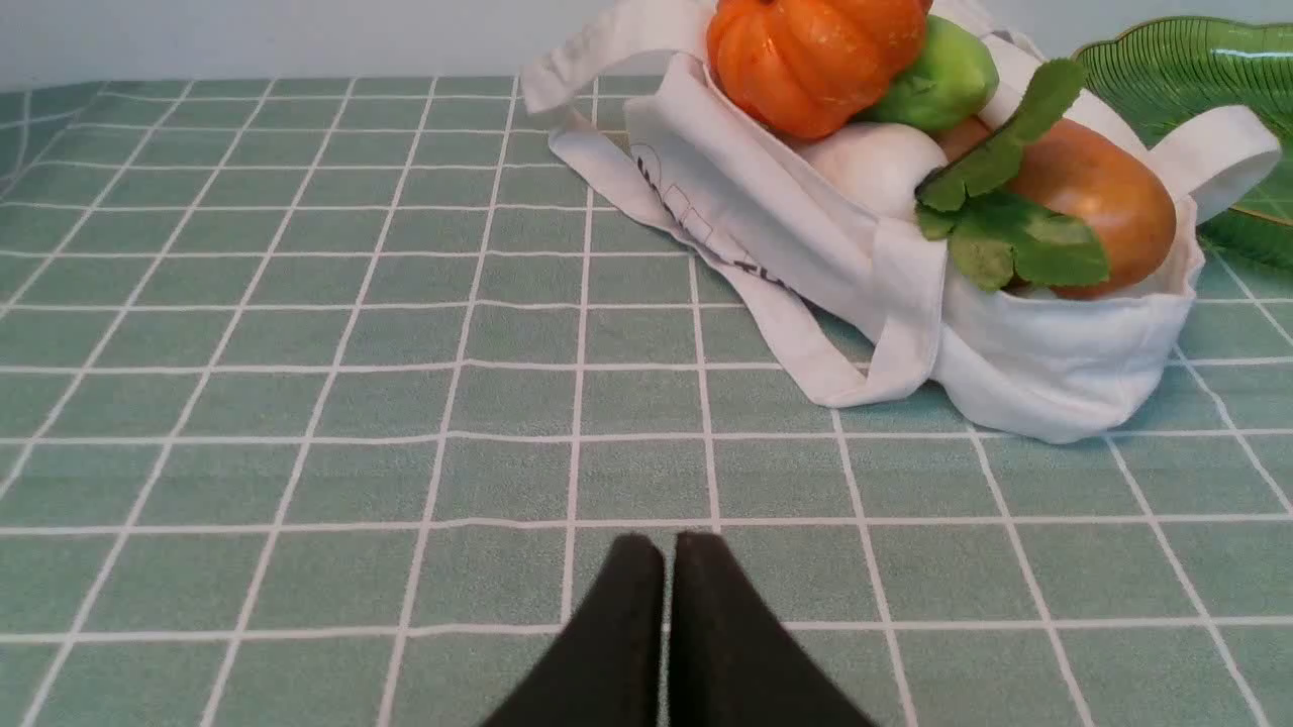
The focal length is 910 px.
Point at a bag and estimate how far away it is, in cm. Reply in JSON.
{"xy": [1043, 365], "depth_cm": 30.6}
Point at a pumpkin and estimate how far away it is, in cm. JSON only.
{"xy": [810, 57], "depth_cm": 31.4}
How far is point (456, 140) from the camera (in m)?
0.496
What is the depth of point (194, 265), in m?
0.405
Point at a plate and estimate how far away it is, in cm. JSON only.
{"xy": [1187, 64], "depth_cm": 53.0}
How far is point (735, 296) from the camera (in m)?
0.392
